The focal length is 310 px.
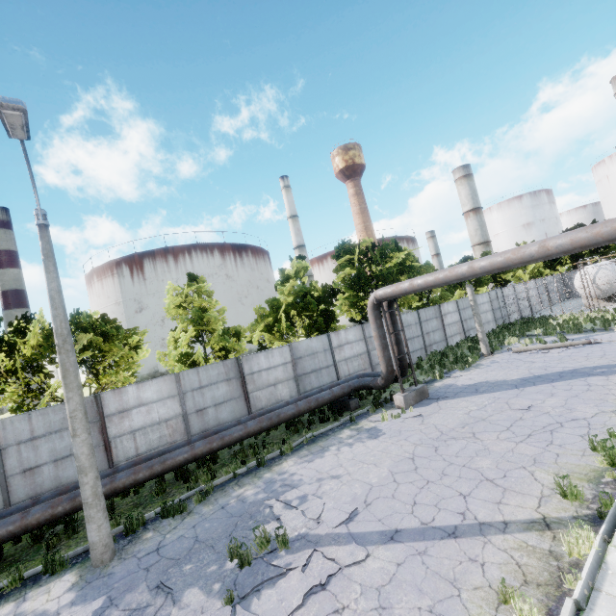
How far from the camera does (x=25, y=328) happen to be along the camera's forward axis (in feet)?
47.2

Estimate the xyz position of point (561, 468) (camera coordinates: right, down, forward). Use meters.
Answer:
(5.84, 3.69, 7.09)

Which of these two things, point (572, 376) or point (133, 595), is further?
point (572, 376)

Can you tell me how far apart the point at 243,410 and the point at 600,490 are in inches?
498

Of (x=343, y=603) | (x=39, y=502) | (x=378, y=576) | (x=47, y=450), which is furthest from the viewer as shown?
(x=47, y=450)

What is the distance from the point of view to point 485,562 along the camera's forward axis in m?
5.13

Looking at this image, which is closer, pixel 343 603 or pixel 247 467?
pixel 343 603

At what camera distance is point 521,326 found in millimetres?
24562

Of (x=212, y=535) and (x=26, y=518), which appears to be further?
(x=26, y=518)

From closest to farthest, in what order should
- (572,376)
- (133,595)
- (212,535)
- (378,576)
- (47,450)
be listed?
(378,576)
(133,595)
(212,535)
(47,450)
(572,376)

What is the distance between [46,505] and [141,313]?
7352cm

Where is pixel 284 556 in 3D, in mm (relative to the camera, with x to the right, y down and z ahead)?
(-477, 5036, 6234)

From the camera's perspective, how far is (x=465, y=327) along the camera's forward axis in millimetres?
26906

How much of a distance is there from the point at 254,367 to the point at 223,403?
2215 mm

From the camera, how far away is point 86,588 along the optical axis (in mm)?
6715

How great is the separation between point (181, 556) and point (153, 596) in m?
1.00

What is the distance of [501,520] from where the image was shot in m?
5.96

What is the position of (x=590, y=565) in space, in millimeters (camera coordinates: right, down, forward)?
(4152, 3785, 4527)

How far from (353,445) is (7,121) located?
12550 millimetres

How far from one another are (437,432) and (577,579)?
607cm

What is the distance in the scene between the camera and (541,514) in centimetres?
588

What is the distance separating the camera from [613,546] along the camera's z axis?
4.91 meters

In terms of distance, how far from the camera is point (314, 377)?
1748cm
